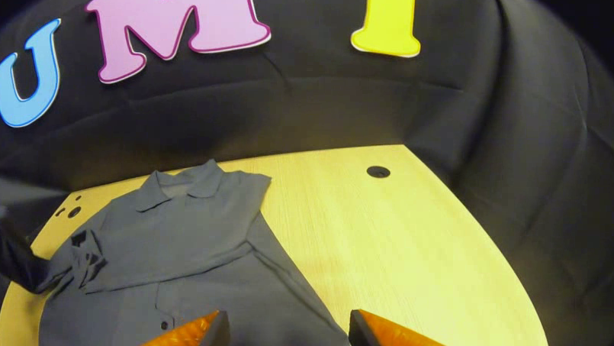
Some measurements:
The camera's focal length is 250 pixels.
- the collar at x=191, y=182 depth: 0.530 m
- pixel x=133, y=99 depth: 0.410 m
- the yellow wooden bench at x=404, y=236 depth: 0.370 m
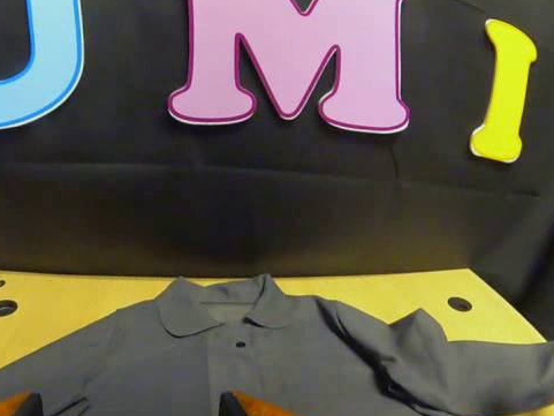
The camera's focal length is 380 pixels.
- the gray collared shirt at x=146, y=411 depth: 0.328 m
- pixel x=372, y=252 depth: 0.691 m
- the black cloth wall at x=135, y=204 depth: 0.527 m
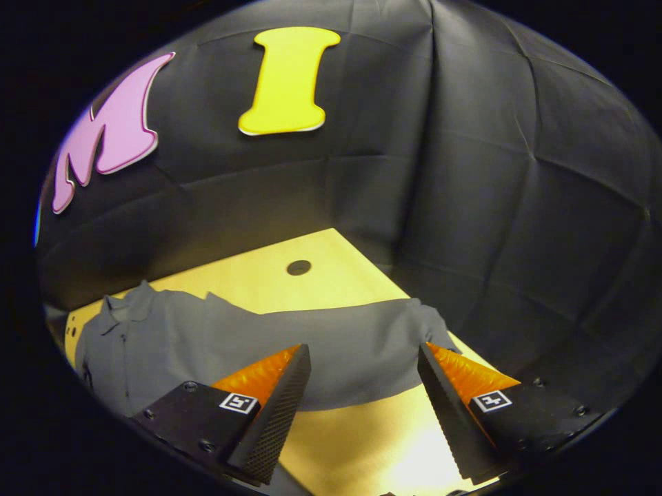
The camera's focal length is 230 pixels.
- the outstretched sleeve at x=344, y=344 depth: 0.282 m
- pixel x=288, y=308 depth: 0.364 m
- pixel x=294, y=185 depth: 0.445 m
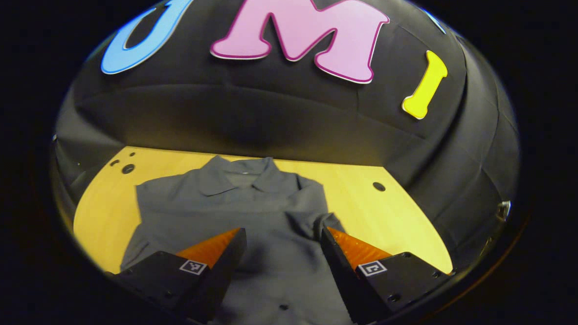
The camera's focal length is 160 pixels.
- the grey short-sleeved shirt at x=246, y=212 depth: 0.309 m
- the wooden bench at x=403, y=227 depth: 0.303 m
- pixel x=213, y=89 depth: 0.274 m
